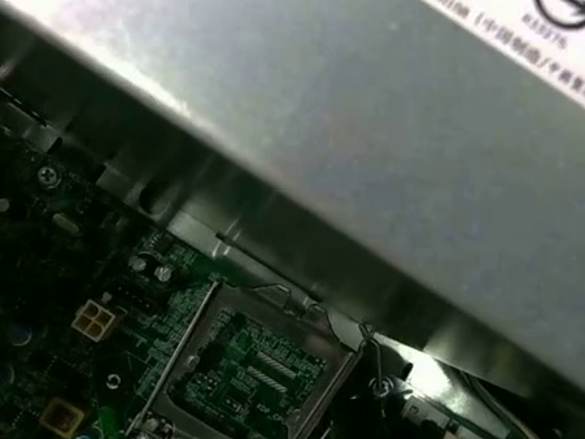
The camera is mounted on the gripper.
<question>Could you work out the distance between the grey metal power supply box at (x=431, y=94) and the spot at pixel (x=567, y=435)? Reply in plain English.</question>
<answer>20cm</answer>
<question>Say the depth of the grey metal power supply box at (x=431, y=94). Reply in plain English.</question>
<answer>Close to 4cm.</answer>
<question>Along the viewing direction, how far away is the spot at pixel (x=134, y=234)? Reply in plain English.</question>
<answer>18cm, roughly.</answer>
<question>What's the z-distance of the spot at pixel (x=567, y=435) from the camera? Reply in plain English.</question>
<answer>19cm or so.</answer>
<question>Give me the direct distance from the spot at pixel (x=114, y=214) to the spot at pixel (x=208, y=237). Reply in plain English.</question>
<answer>Looks like 3cm.</answer>
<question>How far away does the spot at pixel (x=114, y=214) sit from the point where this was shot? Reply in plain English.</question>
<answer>Estimated at 18cm.</answer>
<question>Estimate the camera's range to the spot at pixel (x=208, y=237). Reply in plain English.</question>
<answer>Looks like 18cm.</answer>
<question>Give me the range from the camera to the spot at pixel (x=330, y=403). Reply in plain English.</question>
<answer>17cm, roughly.</answer>
